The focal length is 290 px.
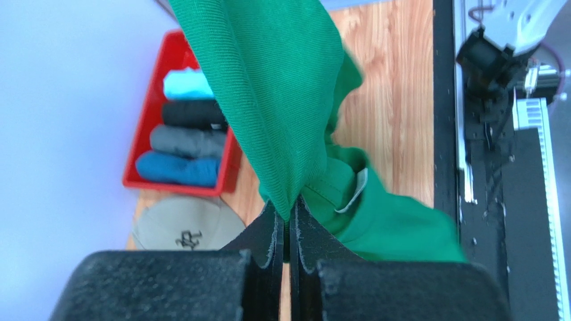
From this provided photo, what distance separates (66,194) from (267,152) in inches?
26.71

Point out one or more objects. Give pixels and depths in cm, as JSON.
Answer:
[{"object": "cloth", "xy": [282, 100], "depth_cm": 12.3}]

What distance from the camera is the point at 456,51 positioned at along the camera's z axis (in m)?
0.553

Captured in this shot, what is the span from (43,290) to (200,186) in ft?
1.181

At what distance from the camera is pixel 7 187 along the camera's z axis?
51.4 centimetres

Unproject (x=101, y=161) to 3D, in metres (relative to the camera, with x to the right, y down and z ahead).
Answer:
(-0.437, -0.004, 0.665)

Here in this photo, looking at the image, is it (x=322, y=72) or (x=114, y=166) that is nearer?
(x=322, y=72)

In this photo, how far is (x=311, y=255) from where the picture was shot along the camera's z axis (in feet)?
0.240

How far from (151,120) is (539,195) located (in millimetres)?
810

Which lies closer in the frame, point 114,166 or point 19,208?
point 19,208

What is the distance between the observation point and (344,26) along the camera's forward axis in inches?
26.30

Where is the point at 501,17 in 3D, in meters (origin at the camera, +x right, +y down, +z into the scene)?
(0.276, -0.189, 0.372)

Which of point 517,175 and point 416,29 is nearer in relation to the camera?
point 517,175

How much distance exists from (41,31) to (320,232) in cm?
73.3

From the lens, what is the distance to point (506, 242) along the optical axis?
0.437 m

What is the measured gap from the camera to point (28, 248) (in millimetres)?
544

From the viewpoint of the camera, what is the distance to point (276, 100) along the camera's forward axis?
121mm

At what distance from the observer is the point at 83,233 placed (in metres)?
0.632
